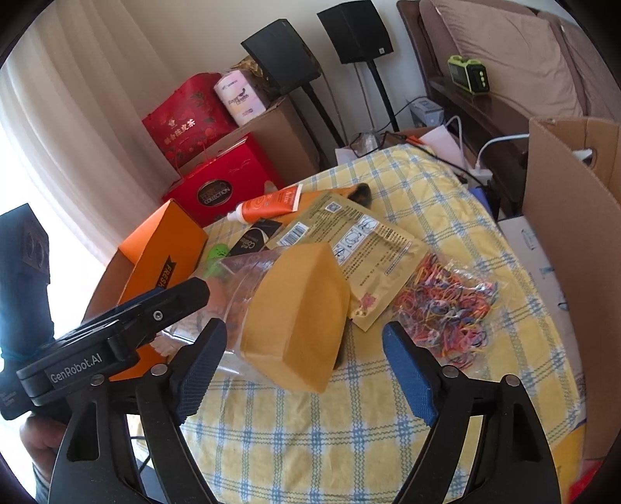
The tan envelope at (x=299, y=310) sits 116 mm from the camera.
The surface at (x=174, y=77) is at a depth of 642 mm.
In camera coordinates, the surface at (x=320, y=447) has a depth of 122 mm.
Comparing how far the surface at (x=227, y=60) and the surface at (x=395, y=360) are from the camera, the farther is the surface at (x=227, y=60).
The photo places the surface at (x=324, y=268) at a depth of 144 mm.
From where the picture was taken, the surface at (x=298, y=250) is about 152 mm away.
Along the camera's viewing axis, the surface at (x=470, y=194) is 201 mm out.
